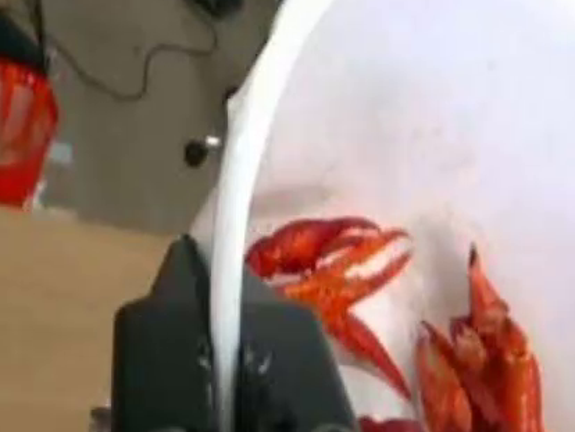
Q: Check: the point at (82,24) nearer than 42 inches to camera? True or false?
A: false
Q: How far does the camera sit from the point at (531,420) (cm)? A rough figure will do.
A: approx. 23 centimeters
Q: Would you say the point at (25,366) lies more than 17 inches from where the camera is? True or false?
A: true
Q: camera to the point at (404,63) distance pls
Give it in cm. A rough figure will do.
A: approx. 21 centimeters
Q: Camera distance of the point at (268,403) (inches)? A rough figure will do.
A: approx. 4 inches
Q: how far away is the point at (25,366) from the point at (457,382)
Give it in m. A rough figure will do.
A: approx. 0.43 meters
